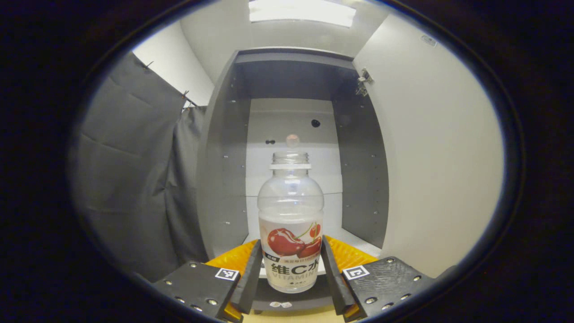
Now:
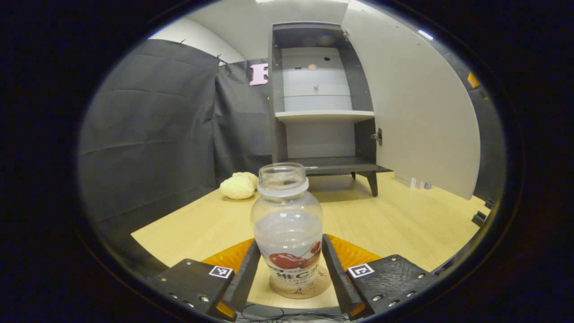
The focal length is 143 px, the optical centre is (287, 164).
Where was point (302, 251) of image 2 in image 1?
moved
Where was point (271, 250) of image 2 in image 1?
moved
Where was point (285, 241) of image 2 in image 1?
moved
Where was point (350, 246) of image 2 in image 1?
on the gripper
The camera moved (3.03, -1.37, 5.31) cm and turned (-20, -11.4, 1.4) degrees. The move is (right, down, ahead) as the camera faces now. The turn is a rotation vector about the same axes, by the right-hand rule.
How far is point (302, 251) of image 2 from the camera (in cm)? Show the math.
Match in image 1: it moved, so can't triangulate
Depth ≈ 10.0 cm
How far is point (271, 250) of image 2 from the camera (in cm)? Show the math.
Match in image 1: it moved, so can't triangulate
Depth ≈ 10.3 cm
